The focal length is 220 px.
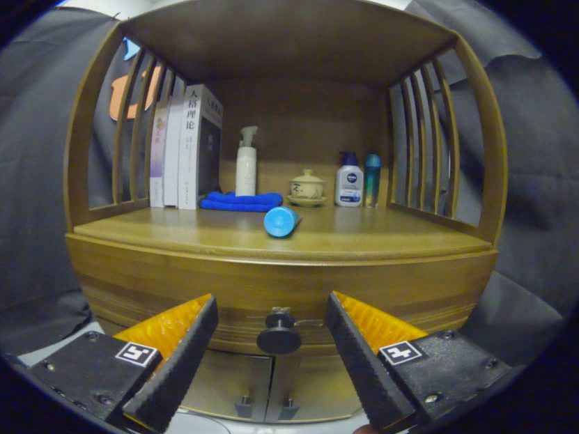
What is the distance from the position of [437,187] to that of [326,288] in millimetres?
297

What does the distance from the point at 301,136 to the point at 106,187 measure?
2.957ft

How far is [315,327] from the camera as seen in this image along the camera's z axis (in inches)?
7.43

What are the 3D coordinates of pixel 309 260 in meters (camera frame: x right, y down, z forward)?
(0.018, 0.042, 0.188)

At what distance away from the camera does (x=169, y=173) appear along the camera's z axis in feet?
1.17

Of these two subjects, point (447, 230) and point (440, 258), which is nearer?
point (440, 258)

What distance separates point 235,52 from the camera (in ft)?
1.06

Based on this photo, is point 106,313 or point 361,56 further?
point 361,56

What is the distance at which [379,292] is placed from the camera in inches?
7.27

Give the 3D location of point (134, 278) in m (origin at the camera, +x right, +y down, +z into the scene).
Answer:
(-0.156, 0.074, 0.179)

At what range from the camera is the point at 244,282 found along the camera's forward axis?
0.18 meters

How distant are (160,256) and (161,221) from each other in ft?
0.36

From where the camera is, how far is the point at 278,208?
224mm

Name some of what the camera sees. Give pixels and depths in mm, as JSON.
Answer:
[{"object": "blue cylinder", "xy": [281, 222], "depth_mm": 223}, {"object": "white pump bottle", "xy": [245, 165], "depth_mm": 461}, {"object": "folded blue cloth", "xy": [241, 200], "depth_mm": 381}, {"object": "small lidded cup", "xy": [307, 187], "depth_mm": 444}, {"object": "teal bottle", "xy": [372, 178], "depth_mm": 503}, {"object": "countertop", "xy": [378, 238], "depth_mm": 236}]

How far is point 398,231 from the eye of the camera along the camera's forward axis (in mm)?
269

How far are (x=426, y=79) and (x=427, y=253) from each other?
37.8cm

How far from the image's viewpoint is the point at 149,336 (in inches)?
3.01

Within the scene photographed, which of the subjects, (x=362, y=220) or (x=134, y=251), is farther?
(x=362, y=220)
